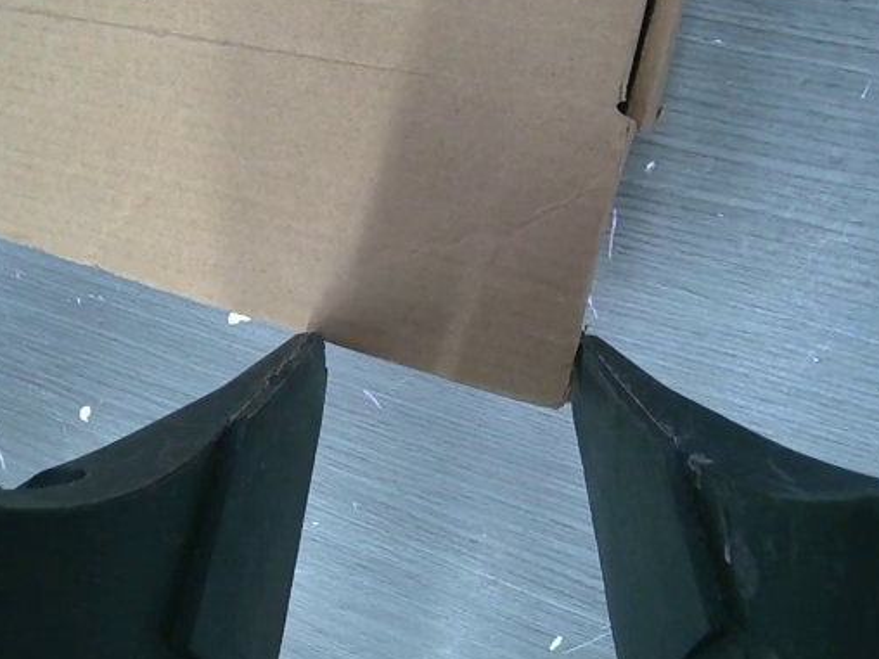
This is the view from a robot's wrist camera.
How far are the fingers' ends from the box @ (x=327, y=85), in centimeters? Round it. Leave out the unit.
Answer: 6
